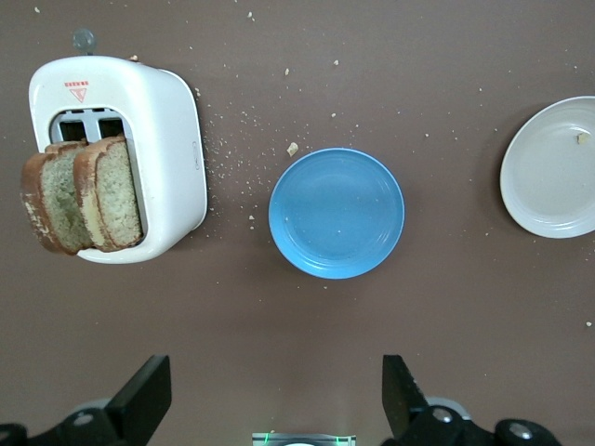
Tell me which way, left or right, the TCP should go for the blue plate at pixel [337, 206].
right
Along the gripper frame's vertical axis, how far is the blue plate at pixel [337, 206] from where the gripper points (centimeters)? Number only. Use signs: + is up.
5.9
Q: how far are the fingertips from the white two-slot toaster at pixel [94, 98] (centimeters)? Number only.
33.7
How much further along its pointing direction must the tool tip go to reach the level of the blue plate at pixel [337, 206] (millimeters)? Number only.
385
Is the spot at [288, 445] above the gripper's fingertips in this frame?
no
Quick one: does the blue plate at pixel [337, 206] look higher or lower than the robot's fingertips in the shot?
higher
